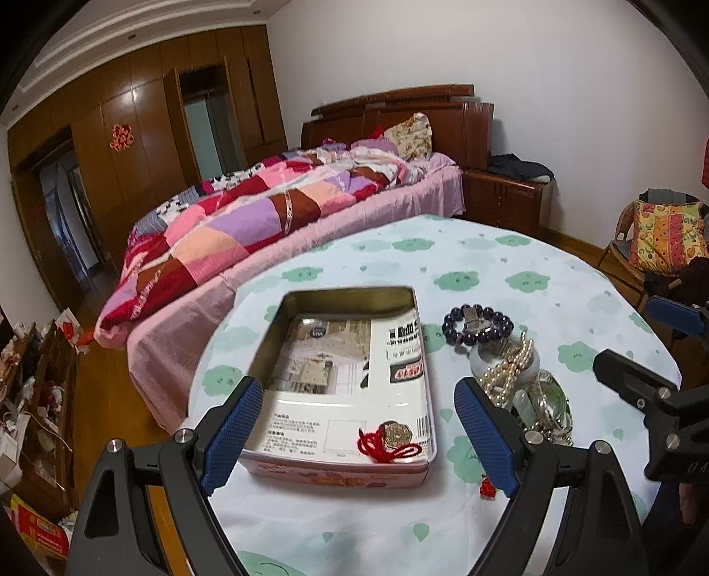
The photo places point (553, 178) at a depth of 1.3 m.
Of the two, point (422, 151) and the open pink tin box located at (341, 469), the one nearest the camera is the open pink tin box located at (341, 469).
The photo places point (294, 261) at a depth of 0.5 m.
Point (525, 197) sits 1.3 m from the camera.
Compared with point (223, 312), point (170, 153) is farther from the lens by 1.4 m.
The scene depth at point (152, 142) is 1.9 m.
